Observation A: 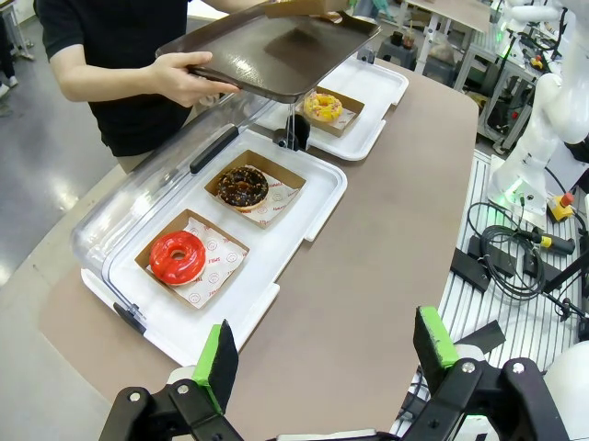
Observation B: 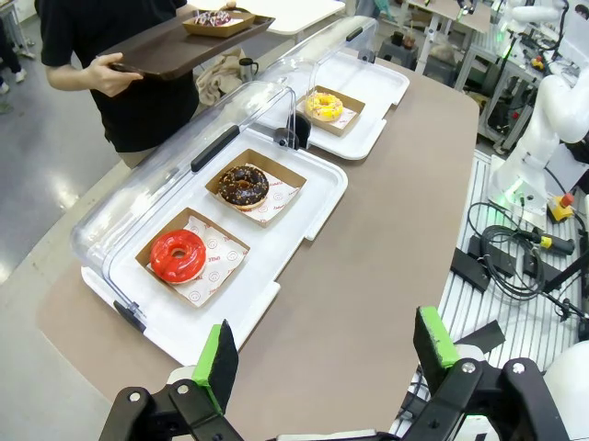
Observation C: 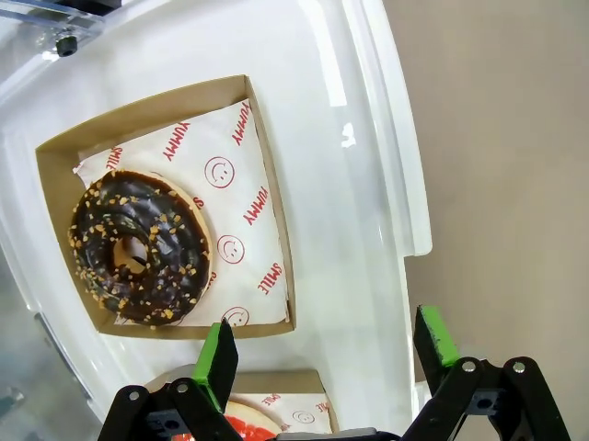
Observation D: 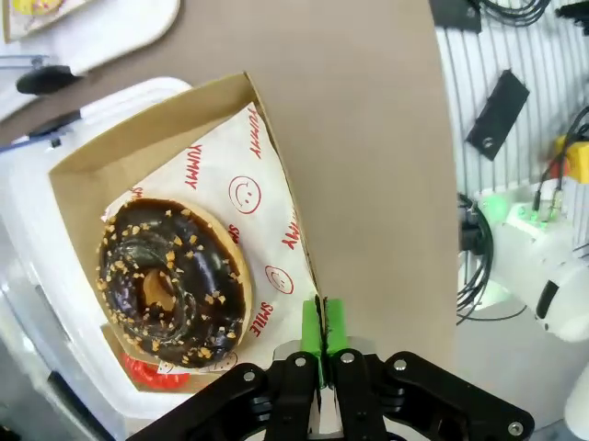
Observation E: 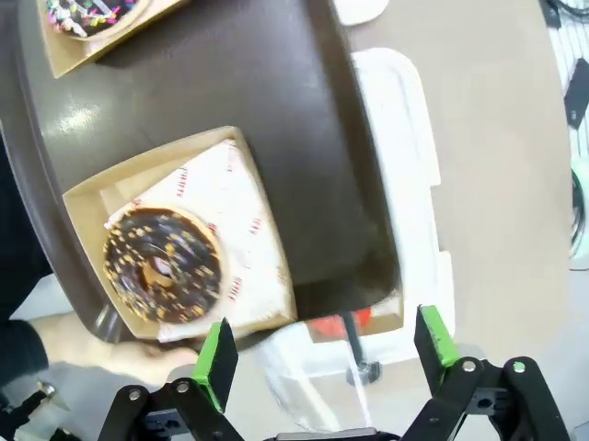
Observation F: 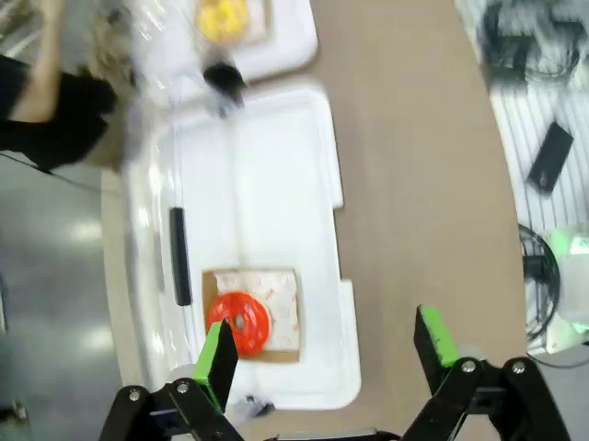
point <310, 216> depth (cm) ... 46.4
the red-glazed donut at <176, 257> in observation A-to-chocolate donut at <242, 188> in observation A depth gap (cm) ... 8.9
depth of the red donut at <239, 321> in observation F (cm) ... 45.8
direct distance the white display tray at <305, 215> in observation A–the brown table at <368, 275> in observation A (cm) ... 15.5
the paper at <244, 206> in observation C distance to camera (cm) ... 18.2
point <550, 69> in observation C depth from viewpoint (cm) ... 14.6
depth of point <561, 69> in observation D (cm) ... 42.3
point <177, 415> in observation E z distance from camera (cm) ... 8.5
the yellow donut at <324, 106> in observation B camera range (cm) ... 75.7
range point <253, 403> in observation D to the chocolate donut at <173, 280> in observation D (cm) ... 6.8
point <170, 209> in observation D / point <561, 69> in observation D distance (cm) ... 68.1
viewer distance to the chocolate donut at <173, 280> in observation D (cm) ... 13.9
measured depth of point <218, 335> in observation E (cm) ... 12.5
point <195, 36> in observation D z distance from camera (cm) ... 27.7
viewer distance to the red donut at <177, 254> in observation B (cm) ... 50.6
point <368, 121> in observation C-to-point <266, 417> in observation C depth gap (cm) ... 6.7
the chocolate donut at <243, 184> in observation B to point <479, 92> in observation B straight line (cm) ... 264.3
